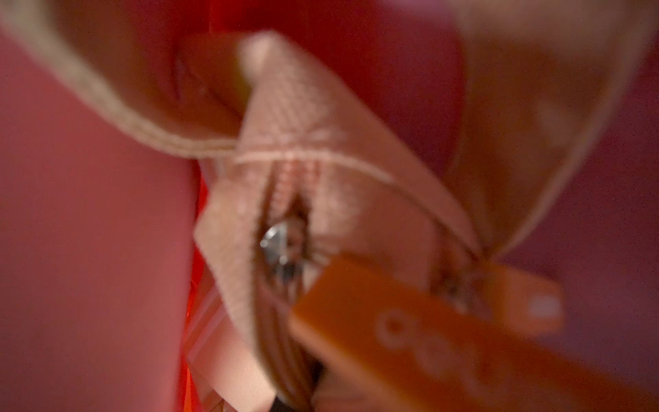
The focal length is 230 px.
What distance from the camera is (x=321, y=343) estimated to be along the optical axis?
4.4cm

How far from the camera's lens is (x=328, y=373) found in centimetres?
6.4

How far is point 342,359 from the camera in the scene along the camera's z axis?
4.3 cm

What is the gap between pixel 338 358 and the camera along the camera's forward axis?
0.142ft
